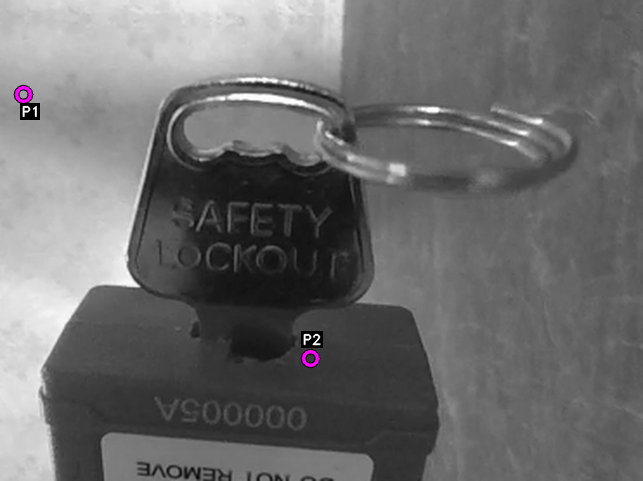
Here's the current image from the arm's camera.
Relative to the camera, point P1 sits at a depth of fifty-four centimetres.
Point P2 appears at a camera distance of seven centimetres.
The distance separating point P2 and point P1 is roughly fifty-four centimetres.
